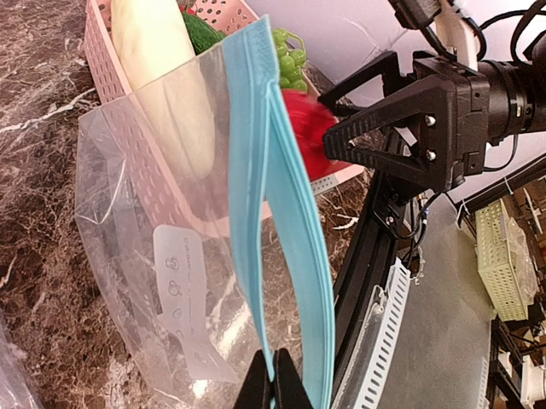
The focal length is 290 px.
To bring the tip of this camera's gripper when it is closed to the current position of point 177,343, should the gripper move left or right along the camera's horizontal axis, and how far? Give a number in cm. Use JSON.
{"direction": "left", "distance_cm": 6.9}

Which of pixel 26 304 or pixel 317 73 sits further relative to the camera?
pixel 317 73

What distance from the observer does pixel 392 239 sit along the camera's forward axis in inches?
16.11

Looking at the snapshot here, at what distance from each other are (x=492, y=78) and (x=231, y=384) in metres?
0.29

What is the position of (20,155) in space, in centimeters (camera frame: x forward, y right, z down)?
(18.5, -20.7, -4.2)

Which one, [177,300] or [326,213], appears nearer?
[177,300]

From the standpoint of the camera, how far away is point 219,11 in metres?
0.34

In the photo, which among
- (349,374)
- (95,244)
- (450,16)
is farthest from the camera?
(349,374)

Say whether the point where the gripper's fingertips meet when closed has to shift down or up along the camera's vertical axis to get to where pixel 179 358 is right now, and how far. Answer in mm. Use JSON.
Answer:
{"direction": "down", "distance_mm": 61}

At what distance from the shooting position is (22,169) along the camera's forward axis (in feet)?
0.60

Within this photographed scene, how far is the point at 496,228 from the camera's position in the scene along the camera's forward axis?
526 millimetres

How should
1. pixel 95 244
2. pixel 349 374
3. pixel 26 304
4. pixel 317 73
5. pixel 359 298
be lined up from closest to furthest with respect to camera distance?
1. pixel 26 304
2. pixel 95 244
3. pixel 349 374
4. pixel 359 298
5. pixel 317 73

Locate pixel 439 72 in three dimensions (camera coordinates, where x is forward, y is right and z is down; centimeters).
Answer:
(13.1, 9.7, -7.4)

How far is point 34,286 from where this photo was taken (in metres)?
0.16

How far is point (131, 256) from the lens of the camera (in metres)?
0.21

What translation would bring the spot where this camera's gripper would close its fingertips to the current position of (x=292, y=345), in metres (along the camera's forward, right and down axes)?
(0.158, 0.022, 0.076)

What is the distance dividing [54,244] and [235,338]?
0.16 meters

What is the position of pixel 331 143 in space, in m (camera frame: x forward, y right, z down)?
(0.165, 0.038, -0.036)

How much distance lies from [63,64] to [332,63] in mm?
524

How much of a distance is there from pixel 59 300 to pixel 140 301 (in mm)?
63

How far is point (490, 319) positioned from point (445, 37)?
69.4cm

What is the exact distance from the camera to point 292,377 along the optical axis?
7.1 cm

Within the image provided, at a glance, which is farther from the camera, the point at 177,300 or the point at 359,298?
the point at 359,298

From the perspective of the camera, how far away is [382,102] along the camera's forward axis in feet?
0.48

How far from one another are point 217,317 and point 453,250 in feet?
1.72

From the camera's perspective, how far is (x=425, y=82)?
0.429 feet

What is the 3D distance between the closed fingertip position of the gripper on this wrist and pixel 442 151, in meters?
0.14
